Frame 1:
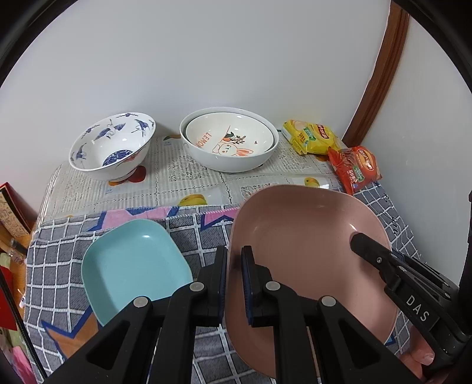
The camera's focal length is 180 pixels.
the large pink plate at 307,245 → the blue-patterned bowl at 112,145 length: 41.2 centimeters
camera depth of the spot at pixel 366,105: 45.1 centimeters
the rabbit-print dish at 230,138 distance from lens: 40.0 centimeters
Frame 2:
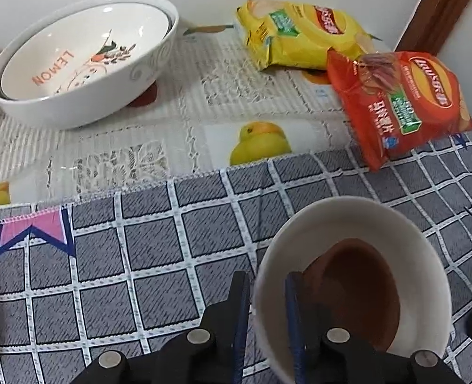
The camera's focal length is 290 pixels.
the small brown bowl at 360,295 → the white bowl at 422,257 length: 5.0 centimeters
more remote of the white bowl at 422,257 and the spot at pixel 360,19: The spot at pixel 360,19
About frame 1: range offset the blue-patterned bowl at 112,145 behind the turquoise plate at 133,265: 11.1 centimeters
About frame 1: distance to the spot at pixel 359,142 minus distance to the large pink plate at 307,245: 43.1 centimeters
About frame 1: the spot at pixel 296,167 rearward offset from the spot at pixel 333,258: 26.1 centimeters
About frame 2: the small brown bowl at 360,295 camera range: 14.3 centimeters
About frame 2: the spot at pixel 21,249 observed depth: 17.5 centimeters
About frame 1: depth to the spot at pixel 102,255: 20.1 centimeters
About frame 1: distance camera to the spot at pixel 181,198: 29.9 centimeters
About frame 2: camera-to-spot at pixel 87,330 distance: 15.7 centimeters
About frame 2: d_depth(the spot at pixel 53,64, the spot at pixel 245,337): 17.8 centimeters
